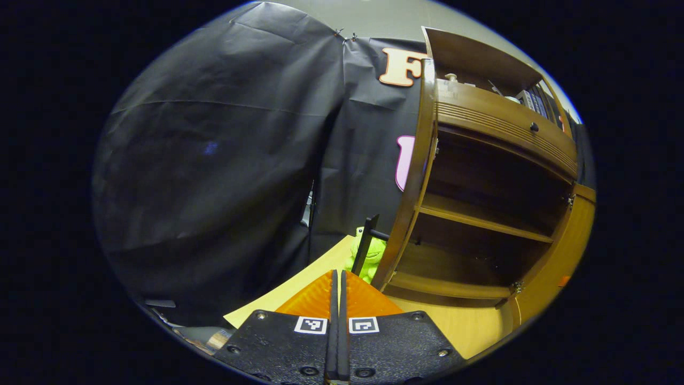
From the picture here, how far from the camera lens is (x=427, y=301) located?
0.405m

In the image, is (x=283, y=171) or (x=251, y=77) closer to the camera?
(x=251, y=77)

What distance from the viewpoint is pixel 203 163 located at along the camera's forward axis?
0.312m

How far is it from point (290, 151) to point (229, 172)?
22.4 centimetres

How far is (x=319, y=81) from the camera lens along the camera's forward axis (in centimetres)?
53.3

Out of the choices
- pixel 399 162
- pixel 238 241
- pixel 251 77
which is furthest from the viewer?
pixel 399 162

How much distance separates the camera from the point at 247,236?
49.1 centimetres

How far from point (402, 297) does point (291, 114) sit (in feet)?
2.556

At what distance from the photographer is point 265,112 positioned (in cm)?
41.7

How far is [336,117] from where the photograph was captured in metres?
0.699

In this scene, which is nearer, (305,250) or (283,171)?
(283,171)

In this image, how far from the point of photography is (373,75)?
656 mm

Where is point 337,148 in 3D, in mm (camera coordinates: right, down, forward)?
(-20, -226, 728)

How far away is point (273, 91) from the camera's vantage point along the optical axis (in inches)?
15.90

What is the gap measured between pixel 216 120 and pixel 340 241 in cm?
76.0

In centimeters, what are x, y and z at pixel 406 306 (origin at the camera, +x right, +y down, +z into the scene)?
(20.6, 40.7, 40.9)

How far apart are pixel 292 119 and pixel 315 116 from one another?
0.351ft

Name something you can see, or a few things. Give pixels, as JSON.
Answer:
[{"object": "black bar", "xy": [366, 243]}]
